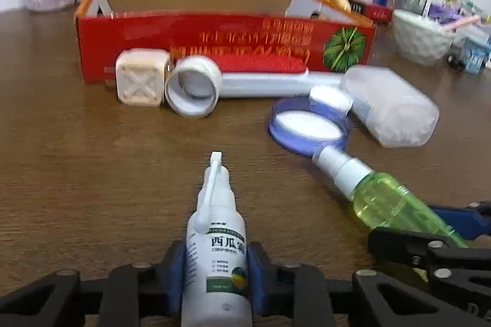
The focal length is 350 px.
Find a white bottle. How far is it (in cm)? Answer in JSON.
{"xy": [215, 310], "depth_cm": 11.5}
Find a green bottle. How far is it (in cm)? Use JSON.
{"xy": [380, 199], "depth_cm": 18.4}
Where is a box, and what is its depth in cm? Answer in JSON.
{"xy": [269, 21], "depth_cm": 32.2}
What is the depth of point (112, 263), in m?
0.168
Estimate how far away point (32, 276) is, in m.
0.155
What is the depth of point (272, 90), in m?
0.308
